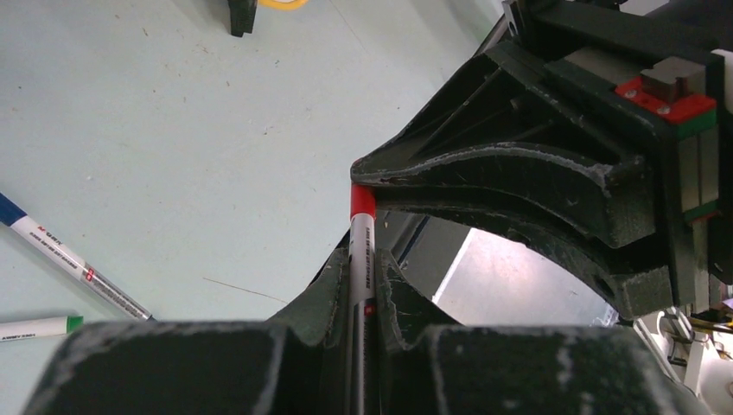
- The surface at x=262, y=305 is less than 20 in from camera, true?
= Yes
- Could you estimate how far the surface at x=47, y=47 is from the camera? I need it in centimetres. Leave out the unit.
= 23.1
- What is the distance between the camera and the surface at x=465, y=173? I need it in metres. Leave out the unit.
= 0.125
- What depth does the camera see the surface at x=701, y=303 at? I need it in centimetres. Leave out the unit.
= 10.2
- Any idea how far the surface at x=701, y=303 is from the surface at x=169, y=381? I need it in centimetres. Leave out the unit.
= 13.0
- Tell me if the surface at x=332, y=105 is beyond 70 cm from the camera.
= No
